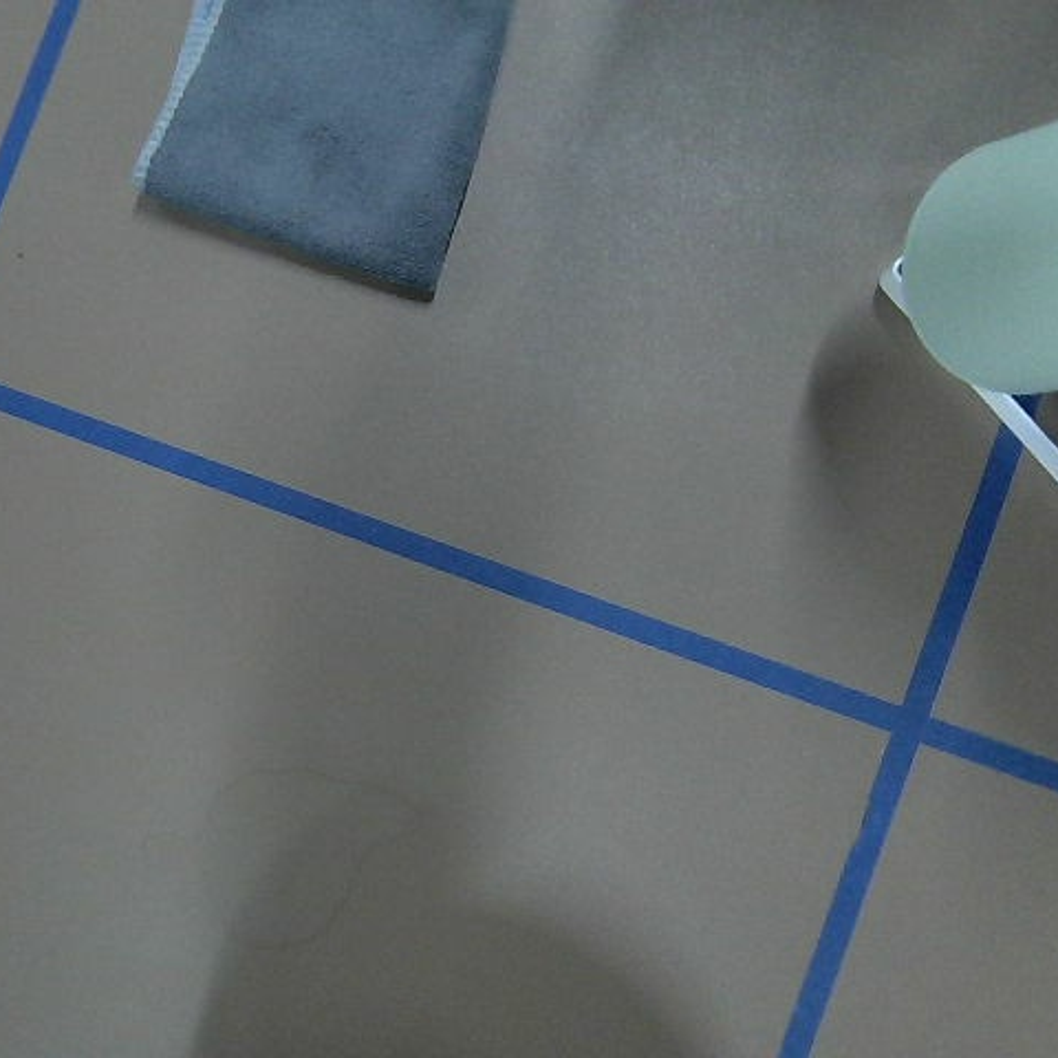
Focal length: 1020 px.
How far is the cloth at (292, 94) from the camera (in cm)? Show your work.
Physical span ≈ 12.3 cm
Endpoints: (179, 58), (476, 154)
Apparent span = √((476 - 179)² + (154 - 58)²) = 312 px
Depth = focal length · physical span / apparent span = 1020 · 12.3 / 312 = 40.2 cm
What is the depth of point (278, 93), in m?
0.392
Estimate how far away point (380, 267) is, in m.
0.386
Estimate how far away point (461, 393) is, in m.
0.387
